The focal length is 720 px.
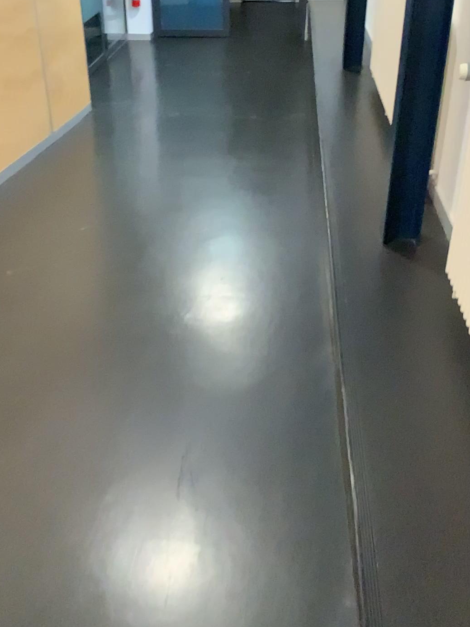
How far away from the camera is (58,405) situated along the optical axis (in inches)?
94.7

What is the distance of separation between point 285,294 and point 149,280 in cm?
63

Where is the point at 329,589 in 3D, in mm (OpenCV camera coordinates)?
(221, 640, 1722)

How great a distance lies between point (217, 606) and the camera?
1.68 m

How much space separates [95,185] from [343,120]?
1.70 metres

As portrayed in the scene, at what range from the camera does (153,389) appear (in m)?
2.50

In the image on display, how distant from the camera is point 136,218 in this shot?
13.2 feet

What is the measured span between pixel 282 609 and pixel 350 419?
684 mm

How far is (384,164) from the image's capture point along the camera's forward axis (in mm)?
3950

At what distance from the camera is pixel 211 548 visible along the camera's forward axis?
1840mm

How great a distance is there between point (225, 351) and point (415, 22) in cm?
150

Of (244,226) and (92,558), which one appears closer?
(92,558)

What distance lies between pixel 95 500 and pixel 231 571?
17.7 inches

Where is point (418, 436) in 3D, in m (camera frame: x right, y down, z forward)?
(0.52, 0.35, 2.09)

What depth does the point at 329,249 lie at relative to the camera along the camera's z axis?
11.0 ft

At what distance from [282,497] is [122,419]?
61cm

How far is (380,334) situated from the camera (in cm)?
255

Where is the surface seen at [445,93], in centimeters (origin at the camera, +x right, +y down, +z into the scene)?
(83, -86, 282)

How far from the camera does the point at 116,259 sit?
11.5 ft
